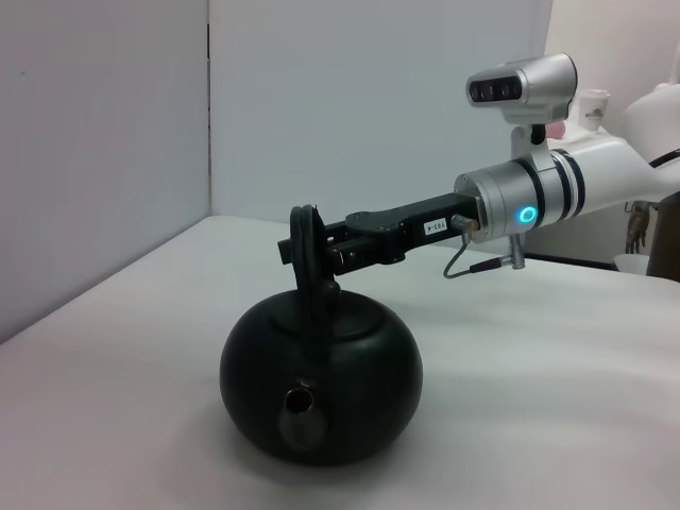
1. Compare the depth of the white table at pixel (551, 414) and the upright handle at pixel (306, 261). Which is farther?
white table
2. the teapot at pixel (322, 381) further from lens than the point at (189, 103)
No.
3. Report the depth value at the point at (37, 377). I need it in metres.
0.487
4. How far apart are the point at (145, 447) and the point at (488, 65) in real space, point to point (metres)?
0.548
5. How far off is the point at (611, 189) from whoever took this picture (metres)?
0.506
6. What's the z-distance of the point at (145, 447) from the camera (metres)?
0.420
